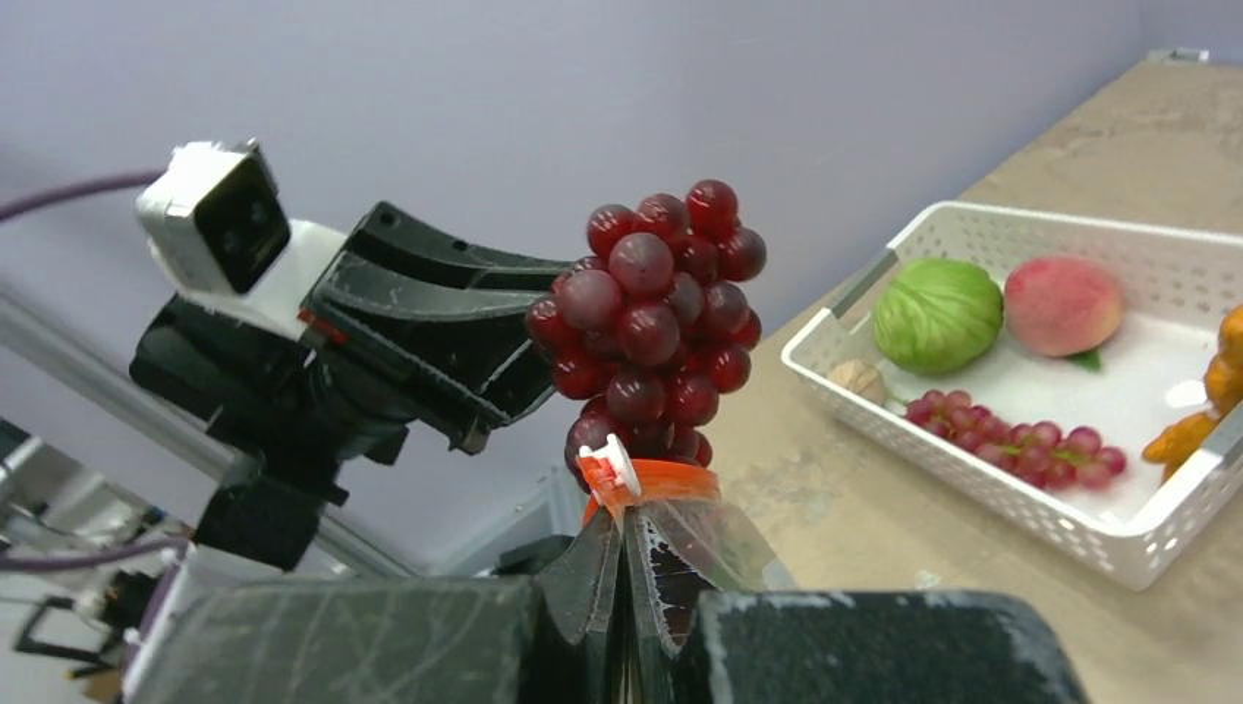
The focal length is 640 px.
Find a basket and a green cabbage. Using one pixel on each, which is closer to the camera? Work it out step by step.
Basket: at (1125, 531), depth ~ 31.0 cm
Green cabbage: at (938, 311), depth ~ 48.9 cm
Comparison: 31.0 < 48.9
Closer to the camera: basket
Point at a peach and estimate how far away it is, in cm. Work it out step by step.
Pixel: (1063, 294)
Edges: (1059, 255), (1069, 354)
Apparent size = sqrt((1069 - 1059)**2 + (354 - 255)**2) = 100 px
Real size ~ 7.3 cm
Depth = focal length * real size / apparent size = 640 * 7.3 / 100 = 46.7 cm
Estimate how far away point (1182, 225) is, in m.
0.506
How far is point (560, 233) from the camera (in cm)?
64.5
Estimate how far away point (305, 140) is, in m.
0.554
